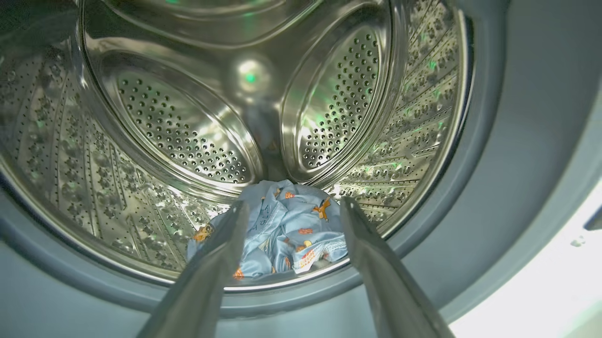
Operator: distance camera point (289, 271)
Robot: around 22.4 centimeters
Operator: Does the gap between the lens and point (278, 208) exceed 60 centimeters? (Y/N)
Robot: N
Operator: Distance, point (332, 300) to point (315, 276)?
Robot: around 2.5 centimeters
